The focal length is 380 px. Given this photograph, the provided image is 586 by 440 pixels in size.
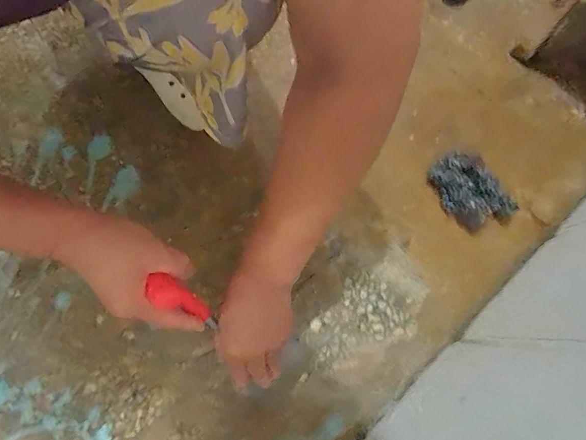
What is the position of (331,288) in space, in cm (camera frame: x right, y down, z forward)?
(5.0, 9.0, 49.3)

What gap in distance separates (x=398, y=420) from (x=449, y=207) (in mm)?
282

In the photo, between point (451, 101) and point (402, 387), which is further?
point (451, 101)

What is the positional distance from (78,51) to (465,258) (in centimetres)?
65.7

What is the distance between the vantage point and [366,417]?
1.486ft

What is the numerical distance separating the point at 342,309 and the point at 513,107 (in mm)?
417

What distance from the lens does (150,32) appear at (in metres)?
0.246

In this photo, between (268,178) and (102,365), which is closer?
(102,365)

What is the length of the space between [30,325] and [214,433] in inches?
10.46

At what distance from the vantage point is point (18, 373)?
1.470ft

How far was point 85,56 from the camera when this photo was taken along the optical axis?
58.1 cm

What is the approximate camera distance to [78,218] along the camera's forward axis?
0.292 m

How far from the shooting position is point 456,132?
0.582 metres

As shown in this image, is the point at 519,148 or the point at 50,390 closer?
the point at 50,390

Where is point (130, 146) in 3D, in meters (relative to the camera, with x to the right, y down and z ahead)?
(-0.241, -0.109, 0.549)

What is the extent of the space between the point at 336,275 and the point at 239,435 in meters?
0.224

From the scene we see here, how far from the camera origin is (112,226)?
0.984ft

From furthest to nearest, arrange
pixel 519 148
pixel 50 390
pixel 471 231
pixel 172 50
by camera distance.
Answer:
pixel 519 148, pixel 471 231, pixel 50 390, pixel 172 50

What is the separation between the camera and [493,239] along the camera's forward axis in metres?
0.523

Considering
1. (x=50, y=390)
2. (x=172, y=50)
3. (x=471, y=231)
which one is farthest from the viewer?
(x=471, y=231)

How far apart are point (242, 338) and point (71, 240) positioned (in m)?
0.171

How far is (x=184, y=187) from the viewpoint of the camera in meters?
0.546

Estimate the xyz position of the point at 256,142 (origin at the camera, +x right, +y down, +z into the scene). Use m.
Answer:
(-0.053, -0.115, 0.556)
